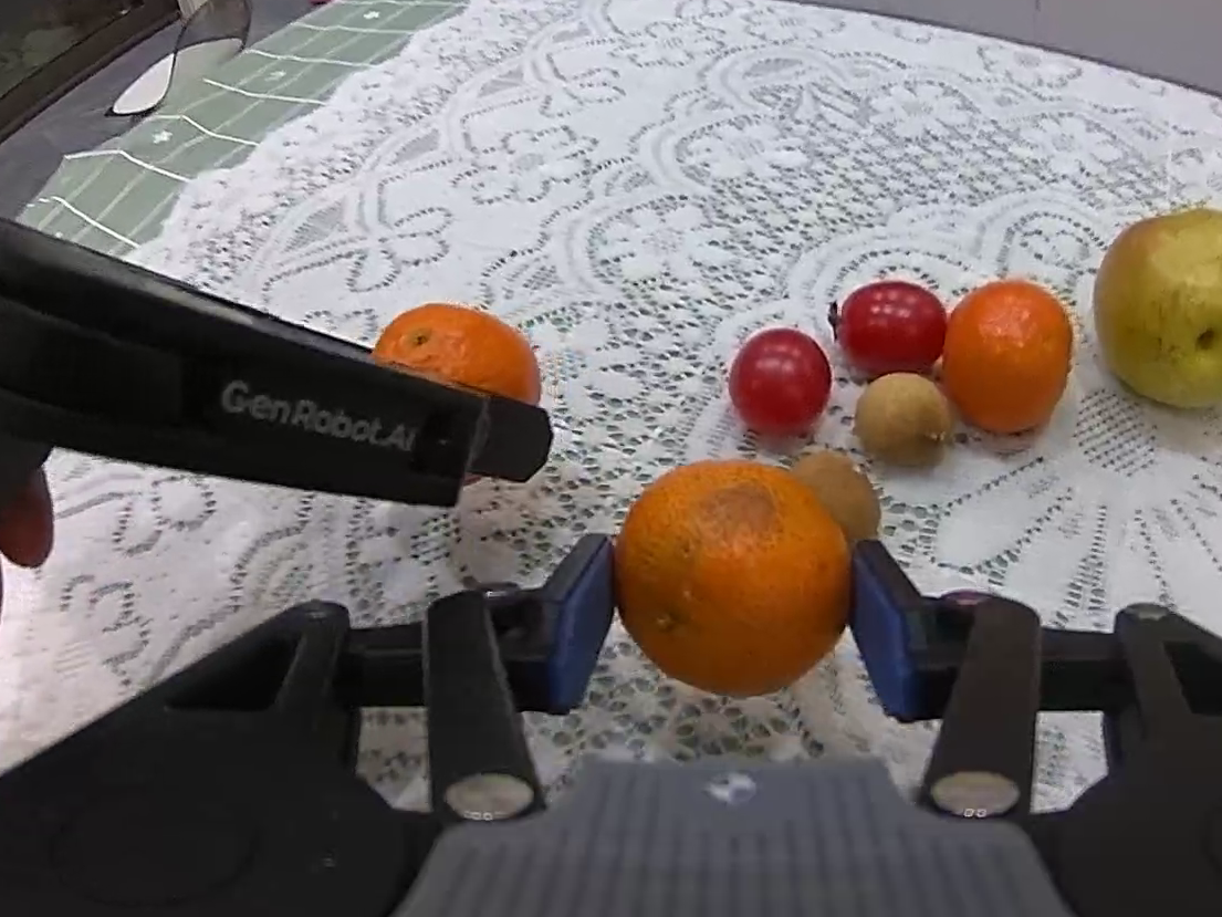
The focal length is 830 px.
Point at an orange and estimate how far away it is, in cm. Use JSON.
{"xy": [731, 566], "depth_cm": 12.7}
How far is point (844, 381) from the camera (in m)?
0.264
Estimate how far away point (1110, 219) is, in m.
0.319
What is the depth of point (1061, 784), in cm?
16.7
